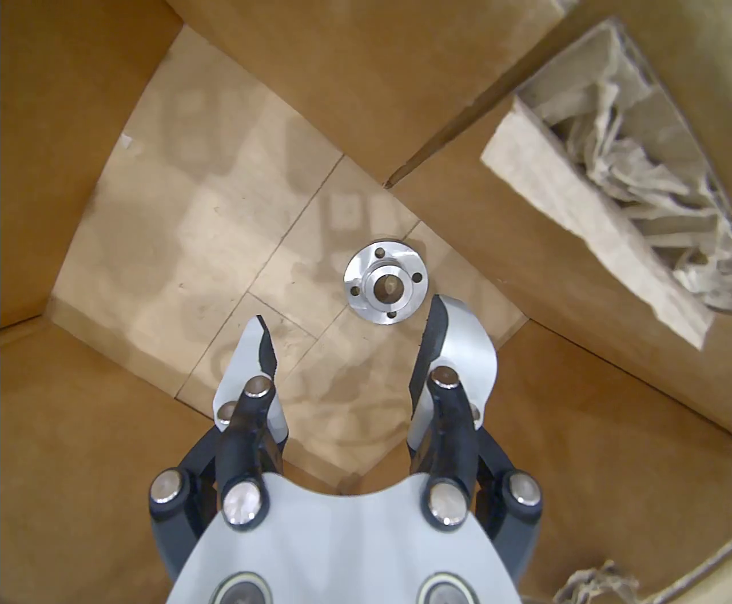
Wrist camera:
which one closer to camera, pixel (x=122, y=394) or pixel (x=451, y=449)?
Pixel (x=451, y=449).
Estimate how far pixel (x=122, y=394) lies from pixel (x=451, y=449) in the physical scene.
23.7 centimeters.
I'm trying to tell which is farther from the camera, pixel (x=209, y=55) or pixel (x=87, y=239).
Pixel (x=87, y=239).
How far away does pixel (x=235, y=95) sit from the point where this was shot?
16.0 centimeters.
